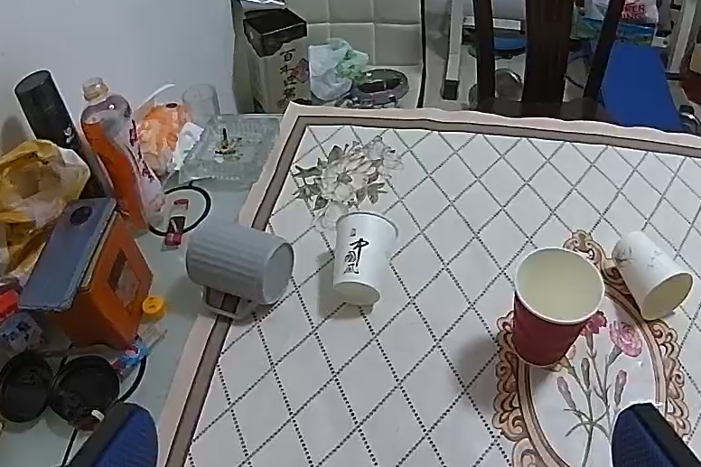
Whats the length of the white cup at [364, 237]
~103 mm
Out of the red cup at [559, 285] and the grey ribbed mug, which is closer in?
the red cup
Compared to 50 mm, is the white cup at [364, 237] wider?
yes
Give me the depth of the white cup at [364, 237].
~610 mm
